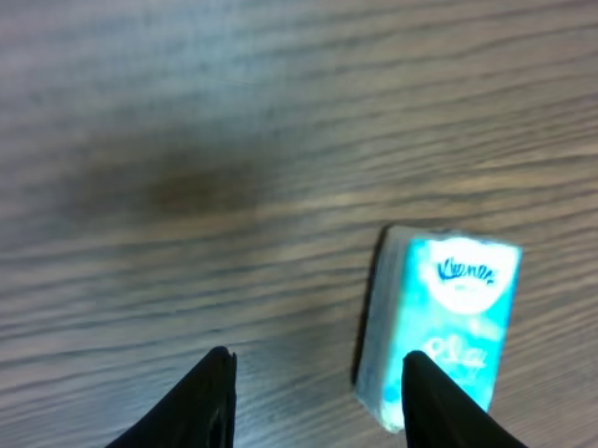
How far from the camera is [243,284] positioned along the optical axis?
154 millimetres

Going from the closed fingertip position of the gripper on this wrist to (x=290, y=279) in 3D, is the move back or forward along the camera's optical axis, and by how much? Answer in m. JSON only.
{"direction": "forward", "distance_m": 0.063}

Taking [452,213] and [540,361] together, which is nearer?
[452,213]

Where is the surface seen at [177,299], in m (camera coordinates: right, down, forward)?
(-0.043, 0.027, 0.149)

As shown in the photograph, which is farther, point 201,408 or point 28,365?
point 28,365

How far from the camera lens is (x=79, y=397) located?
14.7 centimetres

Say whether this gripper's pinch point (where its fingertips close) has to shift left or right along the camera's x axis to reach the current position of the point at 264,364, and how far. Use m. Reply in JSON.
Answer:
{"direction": "left", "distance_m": 0.021}

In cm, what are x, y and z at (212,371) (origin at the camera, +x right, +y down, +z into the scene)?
(-1.7, 2.9, 8.1)

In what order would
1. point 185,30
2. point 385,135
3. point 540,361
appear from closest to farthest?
point 185,30 → point 385,135 → point 540,361

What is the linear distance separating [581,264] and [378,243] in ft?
0.372

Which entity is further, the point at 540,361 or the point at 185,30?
the point at 540,361

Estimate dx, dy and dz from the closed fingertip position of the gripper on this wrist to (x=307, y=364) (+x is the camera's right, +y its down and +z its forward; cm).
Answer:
(-0.4, 2.3, 7.1)

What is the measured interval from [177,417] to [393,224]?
0.118m

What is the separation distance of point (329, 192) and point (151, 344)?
0.085 meters

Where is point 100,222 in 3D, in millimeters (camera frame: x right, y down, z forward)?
(-65, -1, 139)

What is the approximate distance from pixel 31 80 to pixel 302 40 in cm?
8.6

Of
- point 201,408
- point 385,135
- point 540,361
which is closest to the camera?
point 201,408

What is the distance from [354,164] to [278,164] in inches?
1.17

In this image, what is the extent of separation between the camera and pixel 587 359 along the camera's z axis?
0.665 feet

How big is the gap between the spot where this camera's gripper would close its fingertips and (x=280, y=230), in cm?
6.8

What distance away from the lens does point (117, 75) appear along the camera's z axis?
133mm

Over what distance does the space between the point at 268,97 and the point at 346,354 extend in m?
0.107

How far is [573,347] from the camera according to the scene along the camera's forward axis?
0.199 m

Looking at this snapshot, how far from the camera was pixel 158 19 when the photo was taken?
133 mm

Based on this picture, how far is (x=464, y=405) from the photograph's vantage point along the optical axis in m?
0.065

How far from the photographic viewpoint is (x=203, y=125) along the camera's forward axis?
14.1 centimetres

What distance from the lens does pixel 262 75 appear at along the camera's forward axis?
0.467ft
